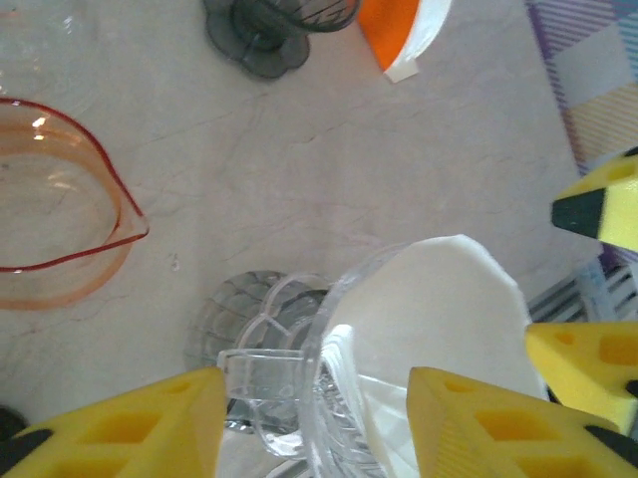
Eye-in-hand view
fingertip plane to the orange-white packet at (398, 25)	34.3 cm
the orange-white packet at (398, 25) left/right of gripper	Right
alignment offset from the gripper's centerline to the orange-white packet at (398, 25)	Right 7.9 cm; up 9.4 cm
